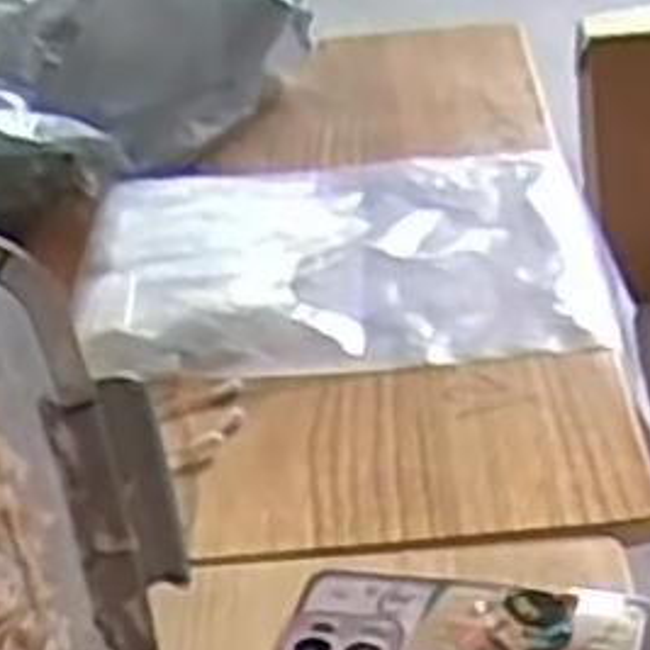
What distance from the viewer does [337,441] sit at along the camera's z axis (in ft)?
2.964

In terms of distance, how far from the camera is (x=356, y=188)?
1.202 m

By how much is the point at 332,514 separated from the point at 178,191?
398mm

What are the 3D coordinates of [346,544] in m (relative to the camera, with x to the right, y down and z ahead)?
(0.011, 0.109, 0.803)

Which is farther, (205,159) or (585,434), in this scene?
(205,159)

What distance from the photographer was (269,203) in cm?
117.3

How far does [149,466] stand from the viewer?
628mm

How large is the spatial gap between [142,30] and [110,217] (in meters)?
0.263

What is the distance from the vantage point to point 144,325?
99.3 cm

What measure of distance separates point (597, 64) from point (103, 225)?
1.070m

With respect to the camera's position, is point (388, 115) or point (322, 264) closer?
point (322, 264)

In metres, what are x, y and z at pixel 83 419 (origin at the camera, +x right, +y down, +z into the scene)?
(-0.085, 0.034, 0.580)

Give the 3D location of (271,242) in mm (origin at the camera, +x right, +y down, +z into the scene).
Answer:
(-36, -55, 1106)

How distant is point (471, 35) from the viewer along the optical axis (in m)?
1.424

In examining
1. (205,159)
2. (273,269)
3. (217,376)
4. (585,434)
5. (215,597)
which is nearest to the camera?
(215,597)

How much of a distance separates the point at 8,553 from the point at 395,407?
0.328m

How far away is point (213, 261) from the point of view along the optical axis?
105.3 cm

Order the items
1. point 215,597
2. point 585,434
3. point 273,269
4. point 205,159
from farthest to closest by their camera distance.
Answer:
1. point 205,159
2. point 273,269
3. point 585,434
4. point 215,597

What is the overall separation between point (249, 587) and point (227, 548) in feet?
0.150

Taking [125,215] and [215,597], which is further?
[125,215]

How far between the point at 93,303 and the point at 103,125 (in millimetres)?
240

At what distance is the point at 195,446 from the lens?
89.3 cm

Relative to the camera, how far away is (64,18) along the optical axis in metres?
1.307
